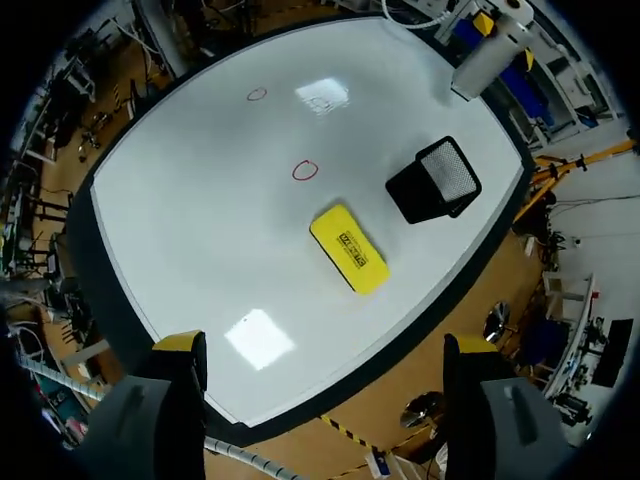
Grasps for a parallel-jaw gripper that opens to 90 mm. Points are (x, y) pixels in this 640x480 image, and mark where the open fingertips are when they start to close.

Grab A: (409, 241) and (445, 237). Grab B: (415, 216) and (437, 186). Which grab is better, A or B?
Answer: B

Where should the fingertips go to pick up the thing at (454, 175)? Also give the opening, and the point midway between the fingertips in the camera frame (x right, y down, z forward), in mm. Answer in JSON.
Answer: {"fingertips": [[401, 160], [444, 223]], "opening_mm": 90, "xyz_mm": [115, -62, 220]}

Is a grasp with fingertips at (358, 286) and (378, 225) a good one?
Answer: No

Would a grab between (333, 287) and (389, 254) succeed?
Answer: Yes

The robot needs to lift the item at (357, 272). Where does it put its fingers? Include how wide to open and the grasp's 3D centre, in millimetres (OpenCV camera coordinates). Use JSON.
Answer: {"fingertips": [[325, 268], [369, 235]], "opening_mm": 71, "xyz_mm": [29, 8, 270]}

